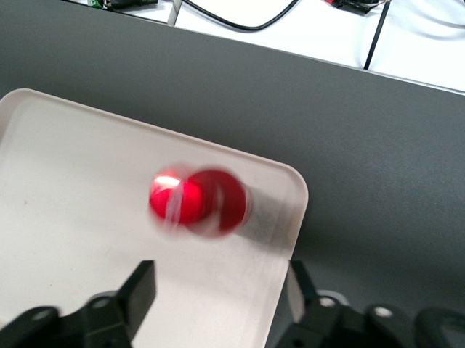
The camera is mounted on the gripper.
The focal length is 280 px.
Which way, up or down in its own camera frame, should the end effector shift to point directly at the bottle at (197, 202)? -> Up
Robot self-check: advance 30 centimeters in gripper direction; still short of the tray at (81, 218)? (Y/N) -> N
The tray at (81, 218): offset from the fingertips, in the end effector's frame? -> Left by 17.3 centimeters, then down by 2.1 centimeters, then forward by 16.9 centimeters
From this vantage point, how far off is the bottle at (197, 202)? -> 13.9 centimeters
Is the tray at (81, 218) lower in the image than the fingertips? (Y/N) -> N
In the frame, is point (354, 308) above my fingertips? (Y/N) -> N
